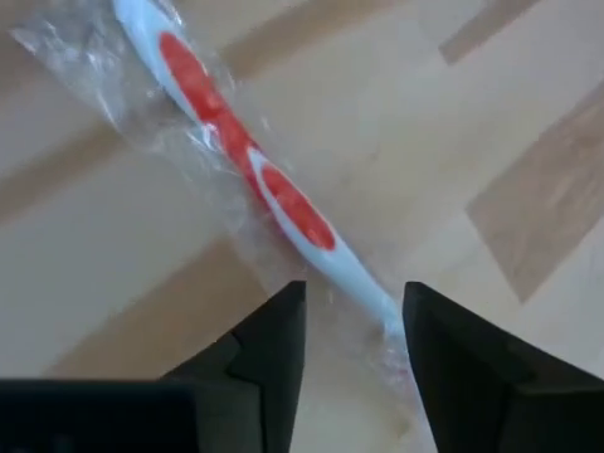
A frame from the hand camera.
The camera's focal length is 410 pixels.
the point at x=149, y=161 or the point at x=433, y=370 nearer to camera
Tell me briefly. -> That's the point at x=433, y=370.
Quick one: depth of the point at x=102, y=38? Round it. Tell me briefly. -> I'd estimate 11 cm.
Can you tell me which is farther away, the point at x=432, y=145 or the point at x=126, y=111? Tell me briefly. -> The more distant is the point at x=432, y=145.
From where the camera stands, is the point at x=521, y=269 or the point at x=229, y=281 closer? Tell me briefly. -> It's the point at x=229, y=281.
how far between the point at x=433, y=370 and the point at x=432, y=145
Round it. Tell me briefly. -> About 8 cm apart.
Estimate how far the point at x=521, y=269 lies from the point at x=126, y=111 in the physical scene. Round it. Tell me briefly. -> Roughly 14 cm in a straight line.
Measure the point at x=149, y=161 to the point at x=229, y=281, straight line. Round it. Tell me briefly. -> About 4 cm, straight-line.
